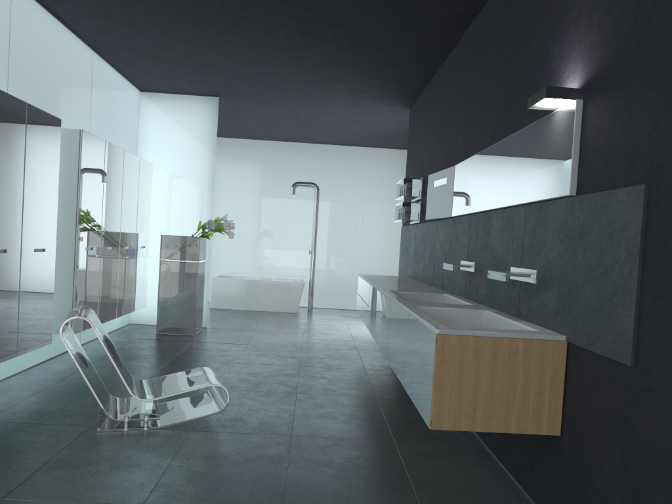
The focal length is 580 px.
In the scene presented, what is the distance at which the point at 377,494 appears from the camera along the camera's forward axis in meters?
3.57

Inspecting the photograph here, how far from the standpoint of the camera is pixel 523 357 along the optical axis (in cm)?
321

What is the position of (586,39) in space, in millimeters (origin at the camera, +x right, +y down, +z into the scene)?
(1389, -1252, 3228)

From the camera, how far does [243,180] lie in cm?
1330

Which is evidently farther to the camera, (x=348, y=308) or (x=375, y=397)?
(x=348, y=308)

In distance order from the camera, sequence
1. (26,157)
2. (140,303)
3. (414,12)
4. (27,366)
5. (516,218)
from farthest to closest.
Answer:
(140,303) → (27,366) → (414,12) → (26,157) → (516,218)

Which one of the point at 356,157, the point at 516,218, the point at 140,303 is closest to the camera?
the point at 516,218

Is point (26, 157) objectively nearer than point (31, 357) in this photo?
Yes

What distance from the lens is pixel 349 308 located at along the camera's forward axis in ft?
44.3

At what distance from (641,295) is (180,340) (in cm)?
688

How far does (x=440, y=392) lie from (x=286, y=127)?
9326mm

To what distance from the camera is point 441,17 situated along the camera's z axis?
5687mm

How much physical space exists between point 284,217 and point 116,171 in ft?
20.4

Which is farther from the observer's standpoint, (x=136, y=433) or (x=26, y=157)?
(x=26, y=157)

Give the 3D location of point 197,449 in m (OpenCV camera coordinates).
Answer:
(-0.98, 1.31, 4.12)

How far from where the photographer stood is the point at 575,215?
3185mm

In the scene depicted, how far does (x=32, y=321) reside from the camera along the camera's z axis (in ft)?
17.6

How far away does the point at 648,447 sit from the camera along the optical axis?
2.42 metres

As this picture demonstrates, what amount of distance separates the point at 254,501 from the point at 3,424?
7.51 feet

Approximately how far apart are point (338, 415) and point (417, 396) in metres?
1.72

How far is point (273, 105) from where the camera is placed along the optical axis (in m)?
9.84

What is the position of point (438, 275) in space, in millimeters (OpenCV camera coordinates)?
(1156, 119, 6550)

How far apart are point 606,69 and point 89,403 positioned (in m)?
4.66
